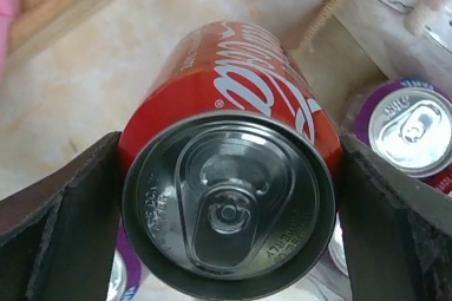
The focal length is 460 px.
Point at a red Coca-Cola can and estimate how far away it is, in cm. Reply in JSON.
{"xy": [229, 149], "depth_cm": 11.5}
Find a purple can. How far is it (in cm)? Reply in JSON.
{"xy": [405, 119], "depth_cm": 27.7}
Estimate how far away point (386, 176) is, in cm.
10.5
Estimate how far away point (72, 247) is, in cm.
9.4
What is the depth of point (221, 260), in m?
0.12
